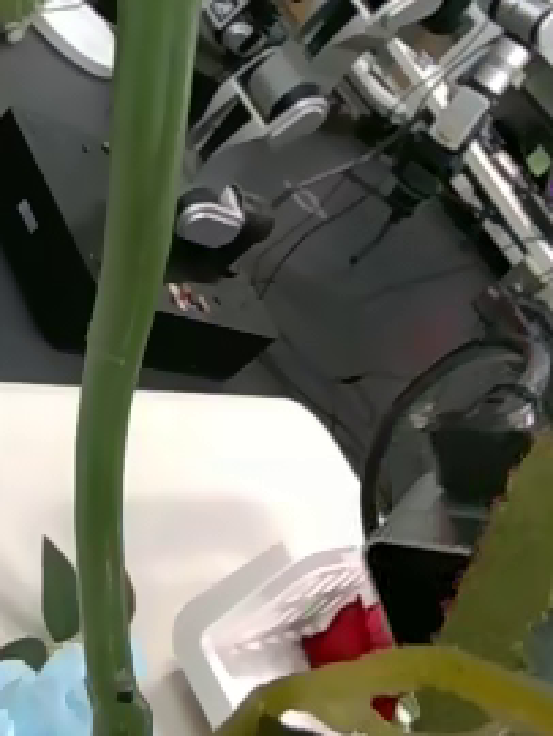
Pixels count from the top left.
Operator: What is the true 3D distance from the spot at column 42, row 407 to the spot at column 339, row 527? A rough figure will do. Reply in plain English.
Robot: Just about 0.35 m.
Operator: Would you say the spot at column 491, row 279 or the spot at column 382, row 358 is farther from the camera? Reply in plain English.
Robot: It's the spot at column 491, row 279.
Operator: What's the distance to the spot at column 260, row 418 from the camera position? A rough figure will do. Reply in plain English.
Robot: Maybe 1.02 m.
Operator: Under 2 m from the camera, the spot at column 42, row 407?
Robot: yes
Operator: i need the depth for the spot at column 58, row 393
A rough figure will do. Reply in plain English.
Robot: 0.79 m, roughly.
